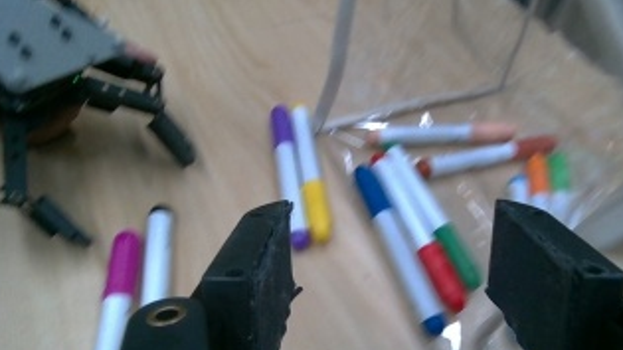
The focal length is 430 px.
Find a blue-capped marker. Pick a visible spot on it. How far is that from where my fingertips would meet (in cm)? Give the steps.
Where the fingertips would meet: at (389, 234), depth ≈ 11.2 cm
Blue-capped marker: at (418, 289), depth ≈ 27.1 cm
Forward = object depth - fingertip depth = 27.1 - 11.2 = 15.9 cm
Right of the fingertips ≈ 3.1 cm
Down from the fingertips ≈ 4.6 cm
Total distance = √(forward² + right² + down²) = √(15.9² + 3.1² + 4.6²) = 16.8 cm
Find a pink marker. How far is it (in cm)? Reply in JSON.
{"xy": [123, 262], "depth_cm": 25.6}
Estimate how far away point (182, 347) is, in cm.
6.0
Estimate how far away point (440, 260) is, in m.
0.281
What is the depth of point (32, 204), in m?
0.246
